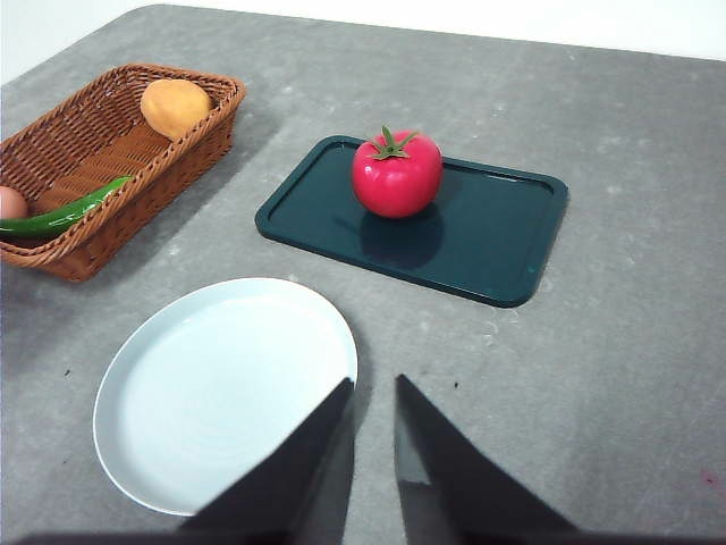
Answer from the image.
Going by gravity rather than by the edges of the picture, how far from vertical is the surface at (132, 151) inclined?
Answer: 81°
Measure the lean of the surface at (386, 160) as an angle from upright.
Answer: 77°
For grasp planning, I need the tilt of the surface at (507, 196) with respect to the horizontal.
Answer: 1°
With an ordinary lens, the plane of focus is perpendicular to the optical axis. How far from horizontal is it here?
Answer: 42°
